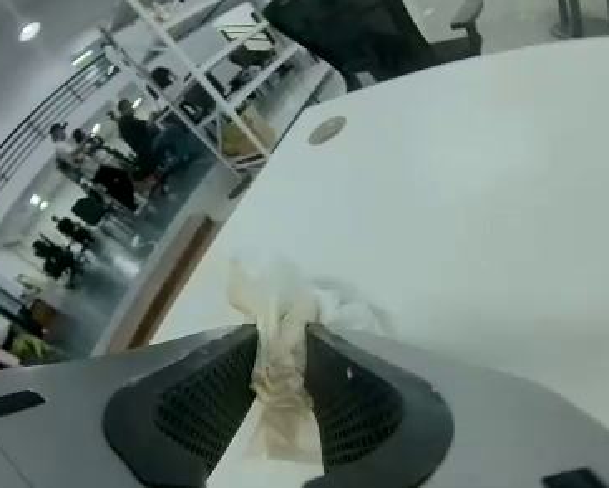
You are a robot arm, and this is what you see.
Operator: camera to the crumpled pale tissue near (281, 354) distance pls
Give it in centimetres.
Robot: 10.8 centimetres.
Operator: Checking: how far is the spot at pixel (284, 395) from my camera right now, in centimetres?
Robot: 10.5 centimetres.
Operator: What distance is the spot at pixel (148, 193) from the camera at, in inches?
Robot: 118.2 inches.
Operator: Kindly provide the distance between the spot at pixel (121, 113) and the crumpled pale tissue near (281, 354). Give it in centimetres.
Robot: 372.3 centimetres.
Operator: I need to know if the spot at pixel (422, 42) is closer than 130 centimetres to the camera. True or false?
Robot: True.
